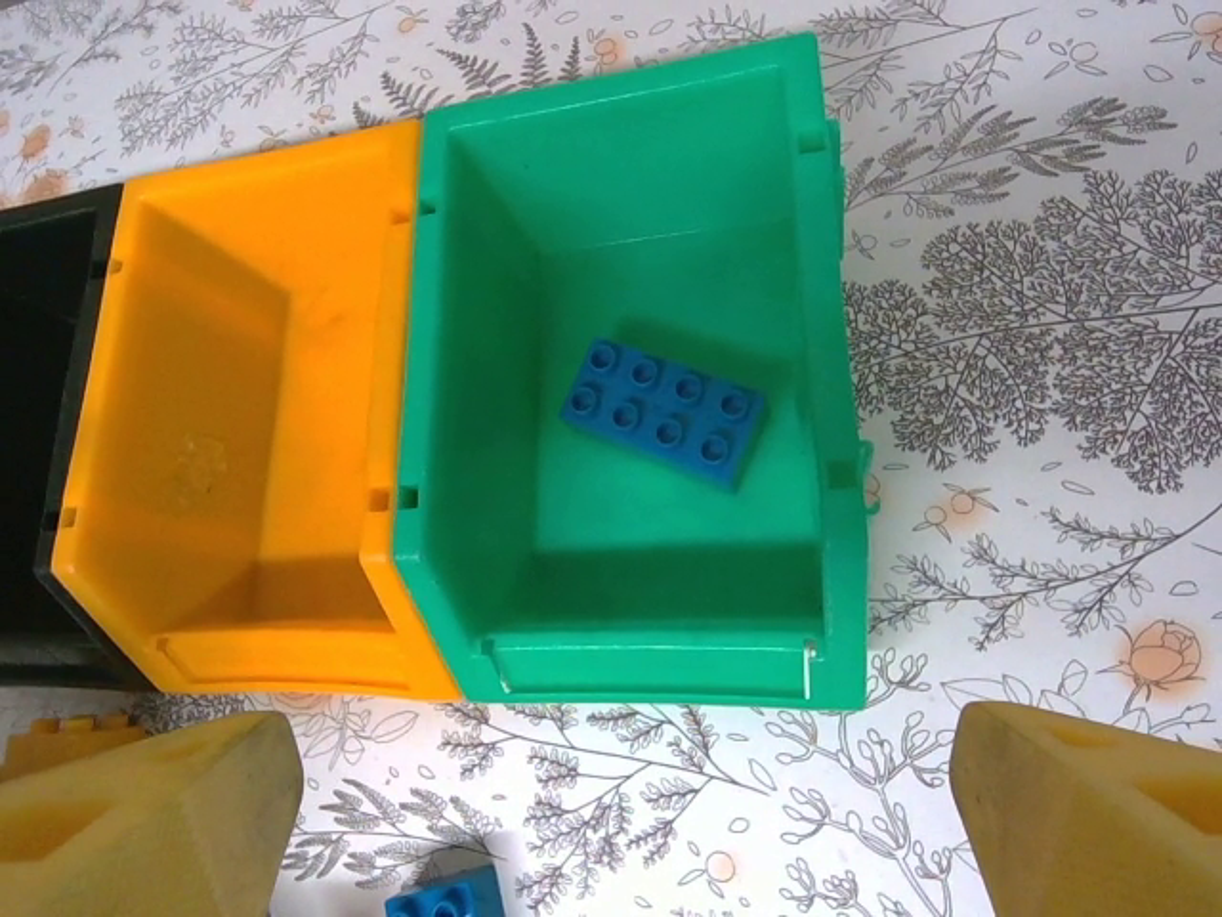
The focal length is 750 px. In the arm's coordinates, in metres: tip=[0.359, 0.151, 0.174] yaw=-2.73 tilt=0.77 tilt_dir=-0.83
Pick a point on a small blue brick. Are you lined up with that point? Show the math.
Small blue brick: pixel (646, 402)
Going straight down, the gripper lands at: (755, 702)
Error right in the picture: about -0.030 m
Error up in the picture: about 0.095 m
Picture right, in the arm's axes = (cos(yaw), sin(yaw)) = (cos(-2.73), sin(-2.73)) = (-0.916, -0.400)
Picture up, in the arm's axes = (-sin(yaw), cos(yaw)) = (0.400, -0.916)
Move = error right * picture right + error up * picture up = -0.030 * (-0.916, -0.400) + 0.095 * (0.400, -0.916) = (0.065, -0.075) m
Goal = tip + move = (0.359, 0.151) + (0.065, -0.075) = (0.424, 0.076) m
Distance to move = sqrt(0.065^2 + (-0.075)^2) = 0.099 m
Lined up (within 0.02 m)? 0.099 >= 0.02, so no
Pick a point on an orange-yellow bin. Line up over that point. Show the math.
Orange-yellow bin: pixel (222, 539)
Going straight down, the gripper lands at: (755, 702)
Error right in the picture: about -0.199 m
Error up in the picture: about 0.060 m
Picture right, in the arm's axes = (cos(yaw), sin(yaw)) = (cos(-2.73), sin(-2.73)) = (-0.916, -0.400)
Picture up, in the arm's axes = (-sin(yaw), cos(yaw)) = (0.400, -0.916)
Move = error right * picture right + error up * picture up = -0.199 * (-0.916, -0.400) + 0.060 * (0.400, -0.916) = (0.206, 0.025) m
Goal = tip + move = (0.359, 0.151) + (0.206, 0.025) = (0.565, 0.176) m
Distance to move = sqrt(0.206^2 + 0.025^2) = 0.208 m
Already lined up (within 0.02 m)? 0.208 >= 0.02, so no
